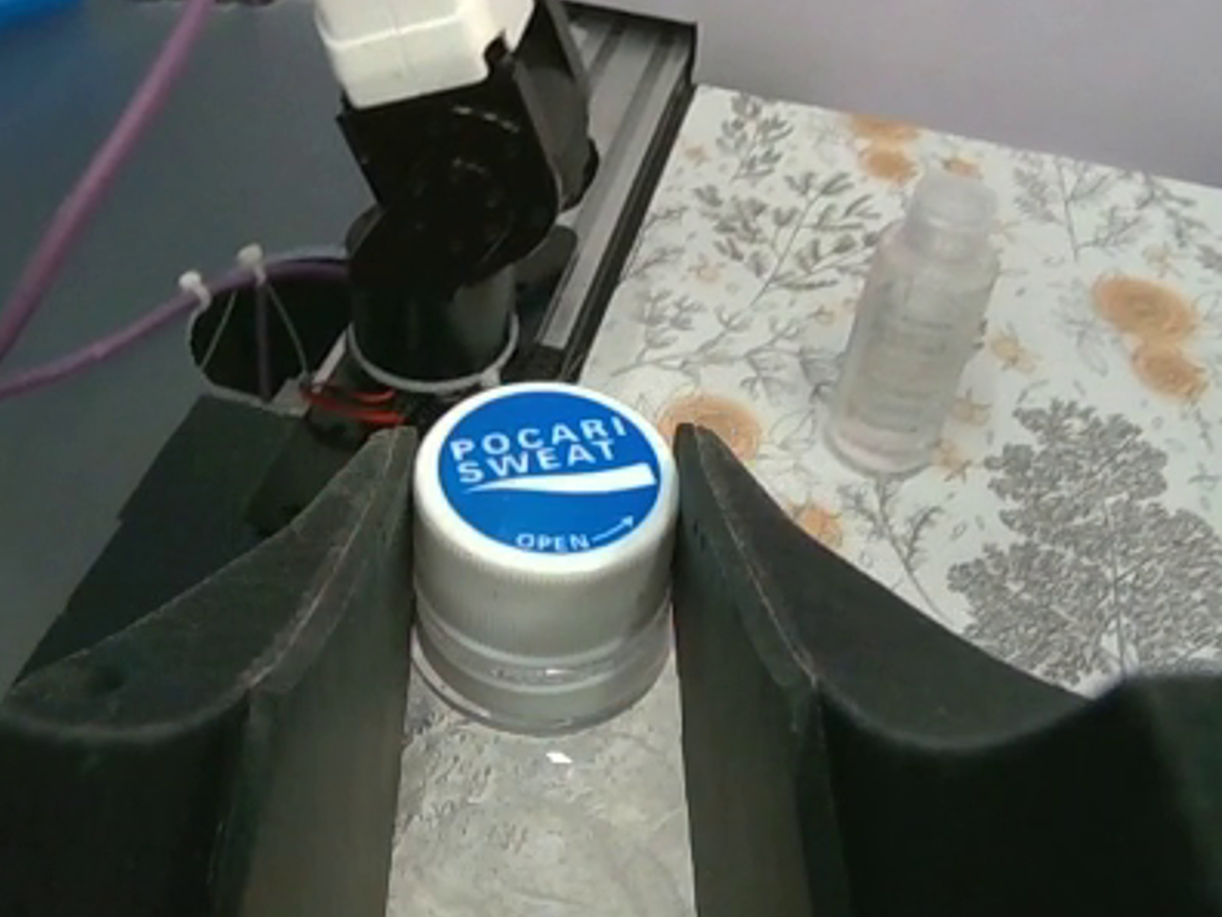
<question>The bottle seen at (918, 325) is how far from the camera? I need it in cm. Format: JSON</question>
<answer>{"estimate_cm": 40.2}</answer>
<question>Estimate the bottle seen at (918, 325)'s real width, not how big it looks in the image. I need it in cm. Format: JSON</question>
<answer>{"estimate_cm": 4.1}</answer>
